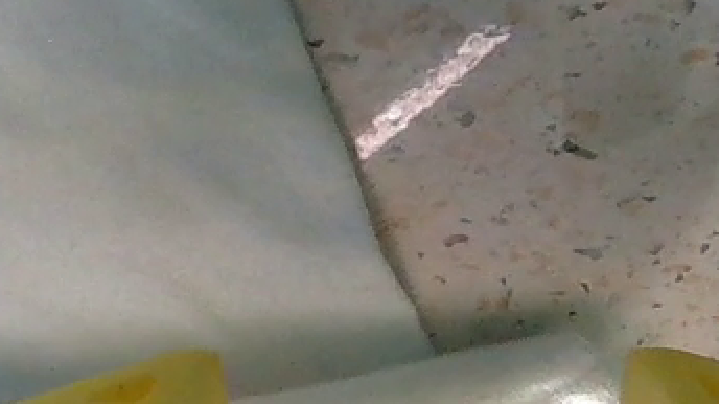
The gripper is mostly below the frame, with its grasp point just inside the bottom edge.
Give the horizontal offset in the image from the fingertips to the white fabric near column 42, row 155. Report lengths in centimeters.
5.0 centimeters left
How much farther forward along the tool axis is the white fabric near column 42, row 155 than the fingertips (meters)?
0.024 meters
